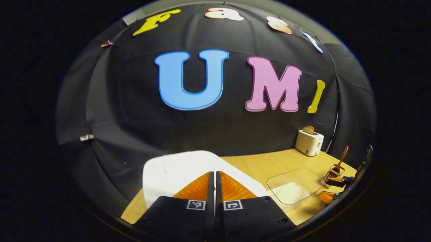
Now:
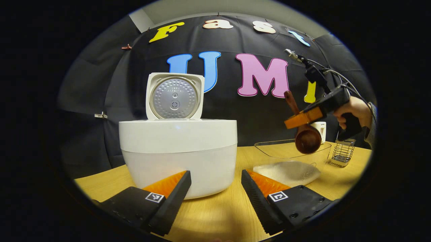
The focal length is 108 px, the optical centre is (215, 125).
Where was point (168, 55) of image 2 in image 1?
[157, 52]
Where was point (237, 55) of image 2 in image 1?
[249, 59]
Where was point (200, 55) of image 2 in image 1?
[201, 54]
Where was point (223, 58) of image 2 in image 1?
[231, 61]
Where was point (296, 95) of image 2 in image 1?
[302, 107]
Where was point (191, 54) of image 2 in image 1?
[189, 52]
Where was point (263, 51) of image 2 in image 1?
[278, 56]
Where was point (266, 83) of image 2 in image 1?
[276, 95]
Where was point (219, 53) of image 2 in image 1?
[226, 54]
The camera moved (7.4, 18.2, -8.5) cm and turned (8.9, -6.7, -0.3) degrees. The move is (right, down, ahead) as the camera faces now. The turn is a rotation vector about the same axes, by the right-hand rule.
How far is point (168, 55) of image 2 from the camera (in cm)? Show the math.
Same point in image 1: (157, 52)
Lens distortion: too large to triangulate
Depth by eye ≈ 50.2 cm
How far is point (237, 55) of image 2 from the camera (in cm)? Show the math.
Same point in image 1: (249, 59)
Lens distortion: too large to triangulate
Depth by eye ≈ 50.3 cm
